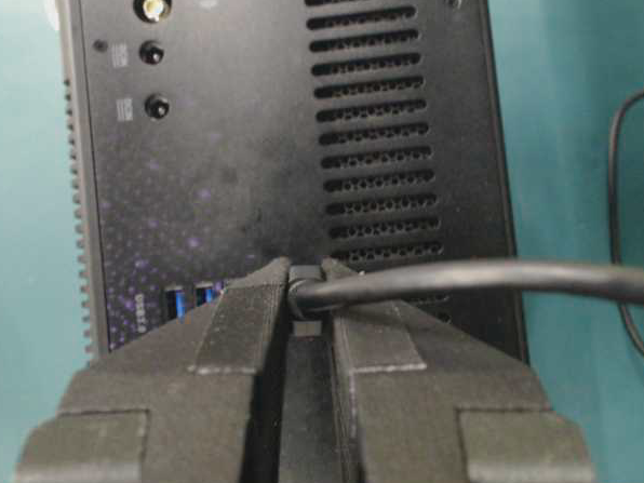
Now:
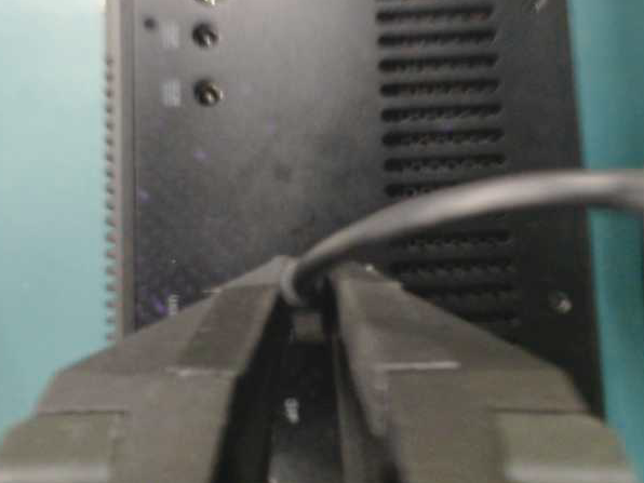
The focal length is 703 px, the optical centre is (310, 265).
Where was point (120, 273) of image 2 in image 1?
[90, 277]
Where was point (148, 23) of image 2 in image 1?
[98, 44]
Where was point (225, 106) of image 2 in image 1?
[174, 118]
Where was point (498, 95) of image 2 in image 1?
[423, 91]
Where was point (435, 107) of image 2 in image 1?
[366, 106]
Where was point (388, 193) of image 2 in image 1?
[327, 189]
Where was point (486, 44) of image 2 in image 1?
[411, 43]
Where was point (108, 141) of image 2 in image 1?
[72, 155]
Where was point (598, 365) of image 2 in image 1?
[525, 335]
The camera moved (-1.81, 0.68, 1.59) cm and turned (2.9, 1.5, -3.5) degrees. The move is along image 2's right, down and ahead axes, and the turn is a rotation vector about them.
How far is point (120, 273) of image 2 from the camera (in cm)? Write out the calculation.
In image 1: (90, 277)
Lens distortion: small
Without the rotation = (90, 277) rotated by (-2.9, -1.5, 3.5) degrees = (68, 299)
Shift in x = 68 - 120 = -52 px
Pixels from centre = 68 - 310 = -242 px
Depth = (focal length * move right - pixels from centre * move ahead) / shift = (703 * (-1.81) - (-242) * 1.59) / (-52) = (-1272.43 - (-384.78)) / (-52) = -887.65 / (-52) = 17.1 cm
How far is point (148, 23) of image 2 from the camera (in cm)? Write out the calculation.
In image 1: (98, 44)
Lens distortion: small
Without the rotation = (98, 44) rotated by (-2.9, -1.5, 3.5) degrees = (94, 68)
Shift in x = 94 - 148 = -54 px
Pixels from centre = 94 - 310 = -216 px
Depth = (focal length * move right - pixels from centre * move ahead) / shift = (703 * (-1.81) - (-216) * 1.59) / (-54) = (-1272.43 - (-343.44)) / (-54) = -928.99 / (-54) = 17.2 cm
